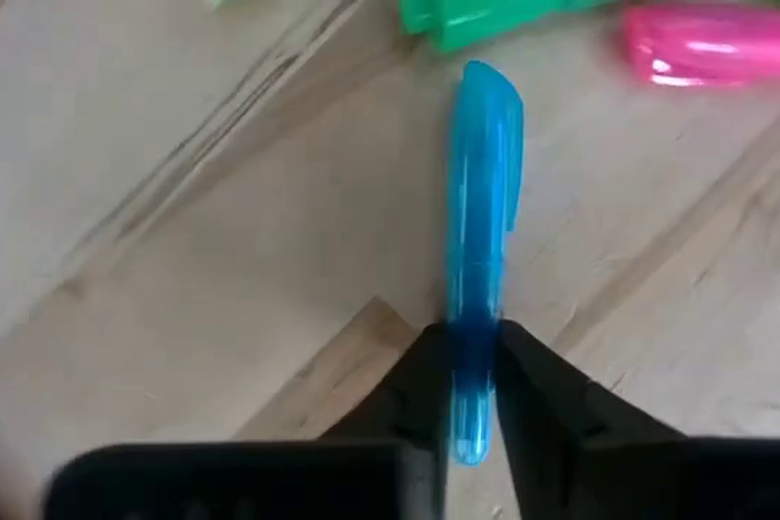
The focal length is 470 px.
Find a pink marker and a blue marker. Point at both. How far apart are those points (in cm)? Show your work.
Pink marker: at (699, 44), depth ≈ 7.8 cm
Blue marker: at (484, 182), depth ≈ 7.9 cm
Offset in the image plane ≈ 4.3 cm
Depth offset = 7.9 − 7.8 = 0.1 cm
Straight-line distance = √(offset in the image plane² + depth offset²) = √(4.3² + 0.1²) = 4.3 cm
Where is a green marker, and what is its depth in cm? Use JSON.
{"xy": [461, 22], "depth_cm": 7.4}
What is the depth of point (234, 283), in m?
0.082
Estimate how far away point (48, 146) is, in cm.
7.3
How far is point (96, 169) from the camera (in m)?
0.075
